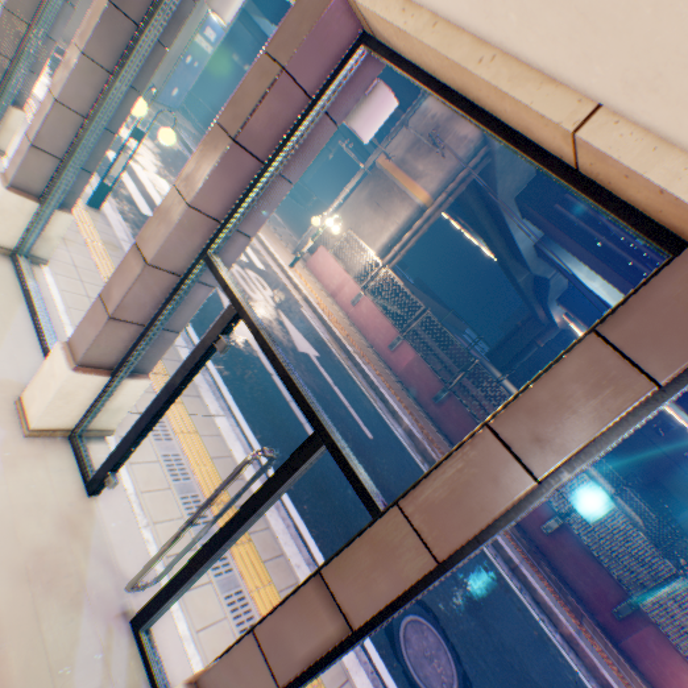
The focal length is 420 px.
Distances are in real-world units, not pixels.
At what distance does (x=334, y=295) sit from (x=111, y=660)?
13.5 meters

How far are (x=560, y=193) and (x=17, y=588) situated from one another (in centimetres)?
2008

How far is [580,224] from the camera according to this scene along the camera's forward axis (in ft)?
54.2

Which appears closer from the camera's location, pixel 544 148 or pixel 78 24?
pixel 544 148

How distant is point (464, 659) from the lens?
19.0 ft

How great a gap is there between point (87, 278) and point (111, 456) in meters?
3.62

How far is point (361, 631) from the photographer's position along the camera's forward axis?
88.2 inches

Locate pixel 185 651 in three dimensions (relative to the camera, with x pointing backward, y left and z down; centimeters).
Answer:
(-330, 125, 245)

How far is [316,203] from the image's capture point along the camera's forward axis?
31.6 meters

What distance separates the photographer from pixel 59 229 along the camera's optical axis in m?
5.64

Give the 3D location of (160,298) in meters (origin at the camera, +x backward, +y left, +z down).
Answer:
(-3.63, 1.53, -0.37)

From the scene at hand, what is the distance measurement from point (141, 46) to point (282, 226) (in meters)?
14.3

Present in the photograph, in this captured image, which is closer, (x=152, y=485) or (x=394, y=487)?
(x=152, y=485)

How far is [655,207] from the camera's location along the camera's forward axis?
5.82ft

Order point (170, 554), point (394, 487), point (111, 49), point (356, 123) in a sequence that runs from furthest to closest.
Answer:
1. point (394, 487)
2. point (111, 49)
3. point (170, 554)
4. point (356, 123)

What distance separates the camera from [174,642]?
330 cm

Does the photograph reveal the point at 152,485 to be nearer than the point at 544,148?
No

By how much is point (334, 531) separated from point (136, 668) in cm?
333

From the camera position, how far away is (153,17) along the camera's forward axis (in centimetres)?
465

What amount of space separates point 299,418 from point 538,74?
22.0 ft

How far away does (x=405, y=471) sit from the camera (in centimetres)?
935

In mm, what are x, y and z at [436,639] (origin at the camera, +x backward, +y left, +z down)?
(-5724, -1322, 4202)

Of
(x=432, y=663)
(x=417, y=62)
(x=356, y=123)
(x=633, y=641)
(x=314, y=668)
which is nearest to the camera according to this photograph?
(x=314, y=668)
